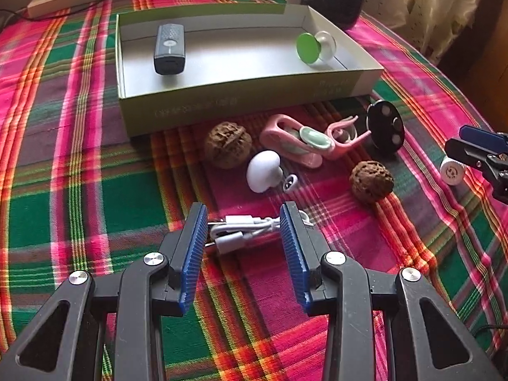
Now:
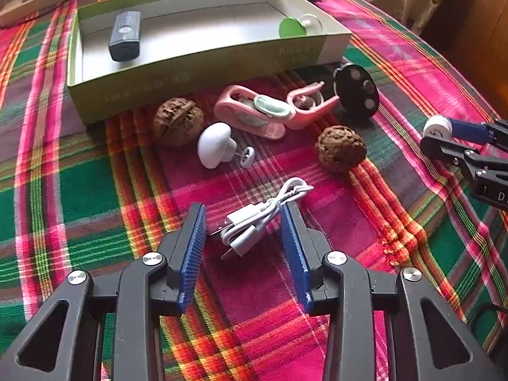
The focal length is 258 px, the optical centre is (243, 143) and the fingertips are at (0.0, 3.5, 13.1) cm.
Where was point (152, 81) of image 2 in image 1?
[201, 102]
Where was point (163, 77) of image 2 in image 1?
[212, 99]
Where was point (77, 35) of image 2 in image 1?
[119, 41]
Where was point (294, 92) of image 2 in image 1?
[333, 125]
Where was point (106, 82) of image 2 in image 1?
[158, 98]
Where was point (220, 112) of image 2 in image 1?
[265, 138]
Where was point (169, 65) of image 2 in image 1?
[219, 88]
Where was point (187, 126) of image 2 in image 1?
[237, 151]
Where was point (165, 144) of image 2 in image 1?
[214, 165]
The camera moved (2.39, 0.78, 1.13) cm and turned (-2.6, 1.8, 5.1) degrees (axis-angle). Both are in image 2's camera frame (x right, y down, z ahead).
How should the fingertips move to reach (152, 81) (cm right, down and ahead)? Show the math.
Match in image 1: (201, 102)
Lens distortion: too large to triangulate
Depth ~ 15.6 cm
Right of the camera ~ -5.9 cm
Down from the camera ~ -4.0 cm
Offset = (right, down, depth) - fingertips = (-5.9, -4.0, 15.6) - (0.0, 3.5, 13.1) = (-5.9, -7.5, 2.5) cm
Is that point where the fingertips would close? no
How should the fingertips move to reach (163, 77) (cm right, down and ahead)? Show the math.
Match in image 1: (212, 99)
Lens distortion: too large to triangulate
Depth ~ 15.8 cm
Right of the camera ~ -5.2 cm
Down from the camera ~ -4.3 cm
Offset = (right, down, depth) - fingertips = (-5.2, -4.3, 15.8) - (0.0, 3.5, 13.1) = (-5.2, -7.8, 2.7) cm
Is that point where the fingertips would close? no
